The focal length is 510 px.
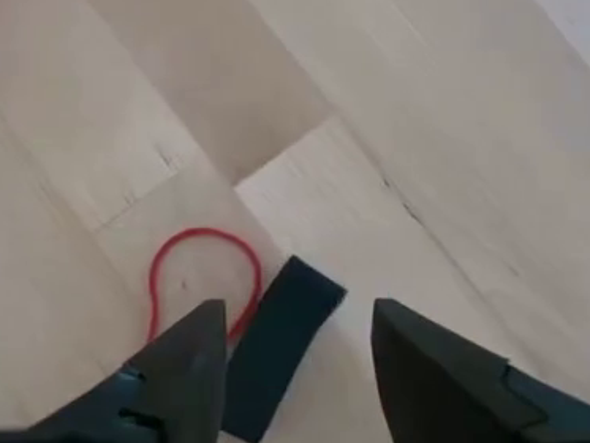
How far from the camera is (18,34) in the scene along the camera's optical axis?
0.175m

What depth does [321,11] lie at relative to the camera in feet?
0.633

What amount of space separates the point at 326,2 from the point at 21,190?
0.128m

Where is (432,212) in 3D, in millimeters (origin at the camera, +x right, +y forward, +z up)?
(48, 186, 3)

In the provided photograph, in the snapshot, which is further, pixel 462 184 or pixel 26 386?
pixel 462 184

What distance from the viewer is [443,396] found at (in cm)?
8.0

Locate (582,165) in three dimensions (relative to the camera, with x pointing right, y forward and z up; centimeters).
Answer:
(10.5, 19.7, 2.0)

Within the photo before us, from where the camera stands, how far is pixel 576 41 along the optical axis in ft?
0.674

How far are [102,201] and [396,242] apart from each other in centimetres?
10.2

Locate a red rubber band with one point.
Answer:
(203, 279)

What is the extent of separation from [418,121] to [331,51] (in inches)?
1.59

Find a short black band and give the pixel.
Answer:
(274,344)

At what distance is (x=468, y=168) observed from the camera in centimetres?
19.0

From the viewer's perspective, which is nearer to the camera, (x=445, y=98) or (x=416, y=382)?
(x=416, y=382)

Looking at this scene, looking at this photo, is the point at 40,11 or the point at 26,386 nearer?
the point at 26,386

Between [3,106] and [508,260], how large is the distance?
0.183m

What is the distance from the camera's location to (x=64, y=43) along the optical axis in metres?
0.177

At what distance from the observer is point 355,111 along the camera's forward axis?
188 mm

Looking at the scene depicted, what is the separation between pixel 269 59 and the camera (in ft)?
0.613
